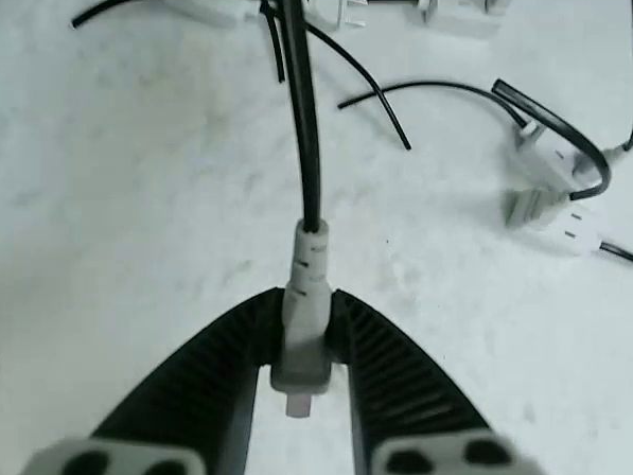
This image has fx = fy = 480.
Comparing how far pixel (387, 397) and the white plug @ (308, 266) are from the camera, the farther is the white plug @ (308, 266).
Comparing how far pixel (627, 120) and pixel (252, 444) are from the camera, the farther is pixel (627, 120).
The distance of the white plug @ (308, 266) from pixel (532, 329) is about 237 mm.
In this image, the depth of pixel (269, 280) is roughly 289 mm.
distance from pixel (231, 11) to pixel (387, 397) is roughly 277 mm
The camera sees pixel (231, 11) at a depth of 300 mm.
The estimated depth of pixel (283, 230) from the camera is 294 mm.
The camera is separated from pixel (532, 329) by 307 mm.
